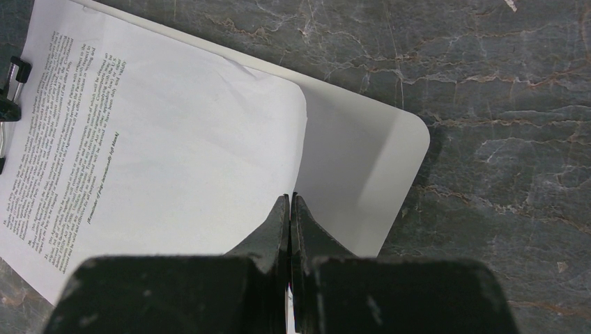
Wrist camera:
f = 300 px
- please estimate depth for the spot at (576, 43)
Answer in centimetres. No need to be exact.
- Approximately 13cm.
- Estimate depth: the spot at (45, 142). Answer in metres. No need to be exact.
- It's 0.23m away.
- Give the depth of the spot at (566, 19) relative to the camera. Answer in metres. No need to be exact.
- Around 0.14m.
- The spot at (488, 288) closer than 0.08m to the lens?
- yes
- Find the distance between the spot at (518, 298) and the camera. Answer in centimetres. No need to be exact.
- 14cm or so.
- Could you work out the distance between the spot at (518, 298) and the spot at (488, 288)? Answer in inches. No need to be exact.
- About 6in apart.
